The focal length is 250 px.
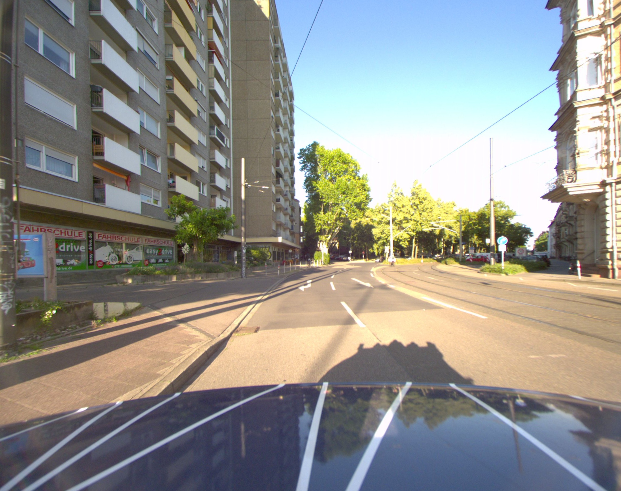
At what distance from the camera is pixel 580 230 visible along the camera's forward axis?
45.4 feet

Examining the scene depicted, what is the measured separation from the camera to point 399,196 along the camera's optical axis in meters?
47.5

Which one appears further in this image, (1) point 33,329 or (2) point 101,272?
(2) point 101,272

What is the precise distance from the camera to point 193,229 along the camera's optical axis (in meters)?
17.2

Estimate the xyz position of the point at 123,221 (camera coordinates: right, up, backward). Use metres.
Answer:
(-10.87, 1.36, -15.27)

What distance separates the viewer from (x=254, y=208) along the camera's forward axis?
118 ft

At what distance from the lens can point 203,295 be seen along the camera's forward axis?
10221mm

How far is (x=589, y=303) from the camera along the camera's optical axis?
616cm

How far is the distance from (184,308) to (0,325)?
3524mm

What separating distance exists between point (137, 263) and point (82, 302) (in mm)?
10680

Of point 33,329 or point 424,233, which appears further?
point 424,233

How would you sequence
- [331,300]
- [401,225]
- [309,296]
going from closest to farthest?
[331,300] < [309,296] < [401,225]

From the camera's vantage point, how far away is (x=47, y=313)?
5.07 meters

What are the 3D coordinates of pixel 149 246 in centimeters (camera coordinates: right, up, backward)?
(-1206, -13, -1950)

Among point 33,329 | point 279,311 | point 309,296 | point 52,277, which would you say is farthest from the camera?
point 309,296

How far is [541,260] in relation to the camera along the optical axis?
22037mm

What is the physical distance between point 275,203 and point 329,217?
13.9 meters

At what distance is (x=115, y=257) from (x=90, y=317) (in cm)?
1297

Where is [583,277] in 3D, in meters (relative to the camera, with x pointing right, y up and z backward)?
(13.79, -1.61, -11.41)

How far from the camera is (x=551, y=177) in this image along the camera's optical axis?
1411 centimetres

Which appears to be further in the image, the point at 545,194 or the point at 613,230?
the point at 545,194

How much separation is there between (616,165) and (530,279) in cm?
692

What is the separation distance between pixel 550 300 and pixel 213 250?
30935 millimetres
